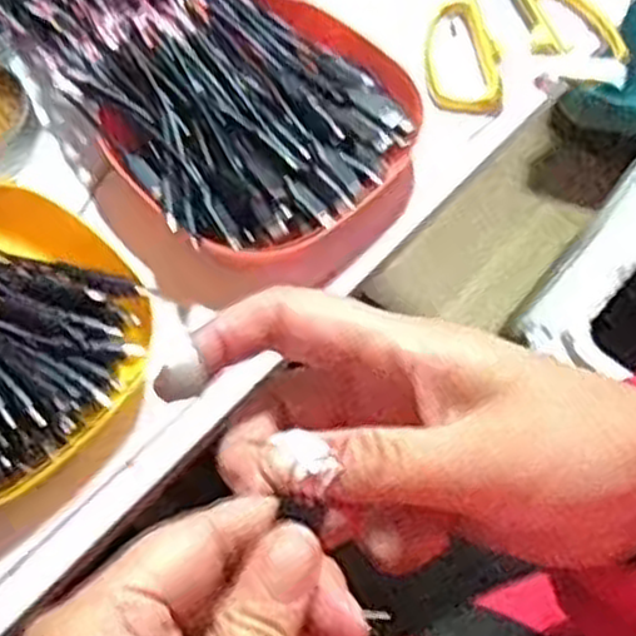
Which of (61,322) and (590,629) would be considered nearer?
(590,629)

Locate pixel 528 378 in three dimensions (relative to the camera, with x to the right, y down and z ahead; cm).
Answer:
(5.9, 1.7, 27.0)

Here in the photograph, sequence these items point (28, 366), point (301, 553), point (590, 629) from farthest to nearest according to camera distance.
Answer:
point (28, 366) → point (590, 629) → point (301, 553)

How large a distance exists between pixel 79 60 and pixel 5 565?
241 mm

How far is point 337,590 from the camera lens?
9.58 inches

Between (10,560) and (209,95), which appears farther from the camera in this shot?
(209,95)

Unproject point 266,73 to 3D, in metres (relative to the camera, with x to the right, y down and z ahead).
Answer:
(-0.025, -0.117, 0.461)

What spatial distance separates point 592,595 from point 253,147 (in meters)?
0.247

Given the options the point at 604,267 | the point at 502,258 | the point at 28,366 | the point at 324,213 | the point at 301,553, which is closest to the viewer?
the point at 301,553

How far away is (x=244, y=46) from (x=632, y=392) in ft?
0.903

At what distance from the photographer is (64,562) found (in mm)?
398

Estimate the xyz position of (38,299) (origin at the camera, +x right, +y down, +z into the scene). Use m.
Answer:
(-0.123, -0.008, 0.412)

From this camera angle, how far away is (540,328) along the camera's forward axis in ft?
1.786

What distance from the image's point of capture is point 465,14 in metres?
0.515

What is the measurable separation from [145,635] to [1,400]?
18.6 cm

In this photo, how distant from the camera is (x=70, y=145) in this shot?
1.595ft

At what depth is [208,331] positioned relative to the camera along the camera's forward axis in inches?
11.00

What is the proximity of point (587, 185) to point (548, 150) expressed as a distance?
0.197 feet

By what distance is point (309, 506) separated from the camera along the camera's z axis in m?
0.249

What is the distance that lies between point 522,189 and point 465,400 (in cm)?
86.0

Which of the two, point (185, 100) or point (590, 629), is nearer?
point (590, 629)

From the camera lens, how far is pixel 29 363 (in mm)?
389

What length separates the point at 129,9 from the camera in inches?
18.43
